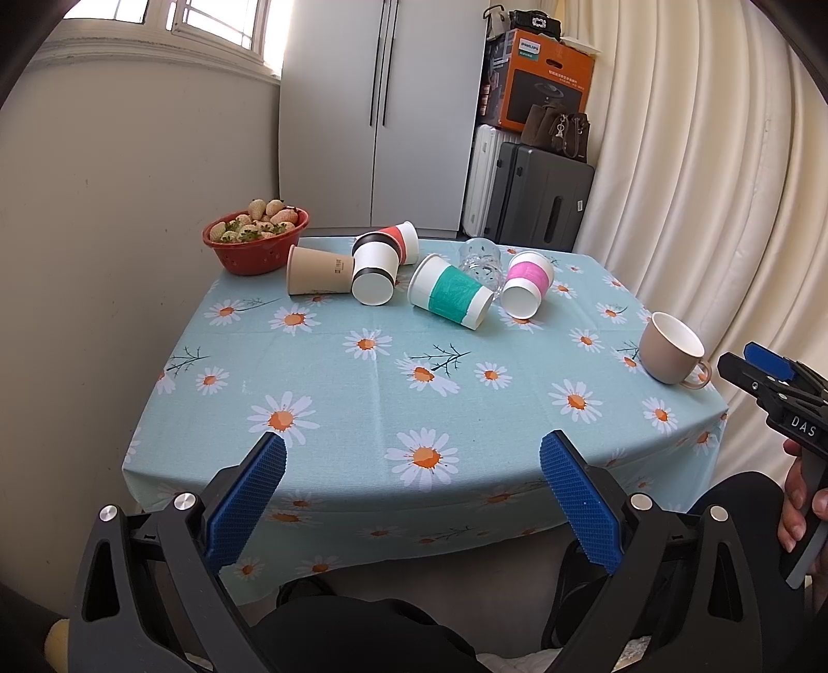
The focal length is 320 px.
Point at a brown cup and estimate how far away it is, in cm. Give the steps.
Position in the image: (314, 272)
Edge pixels: (320, 250), (320, 293)
Size in pixels = 293 - 250 = 43 px
Physical size ~ 5.8 cm
Depth = focal length * physical size / size in pixels = 320 * 5.8 / 43 = 43.2 cm
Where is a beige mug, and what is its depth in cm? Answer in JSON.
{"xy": [671, 349], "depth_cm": 32.3}
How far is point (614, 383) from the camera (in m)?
0.355
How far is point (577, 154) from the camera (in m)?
1.082
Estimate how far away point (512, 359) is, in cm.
37.2
